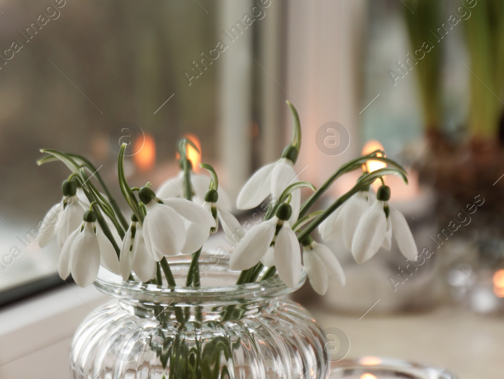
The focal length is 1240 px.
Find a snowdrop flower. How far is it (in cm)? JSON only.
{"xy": [271, 247], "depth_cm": 48.5}
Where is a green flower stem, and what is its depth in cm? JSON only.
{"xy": [344, 171], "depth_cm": 50.4}
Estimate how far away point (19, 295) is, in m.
0.691
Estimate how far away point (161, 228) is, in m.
0.451
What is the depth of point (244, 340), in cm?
51.1
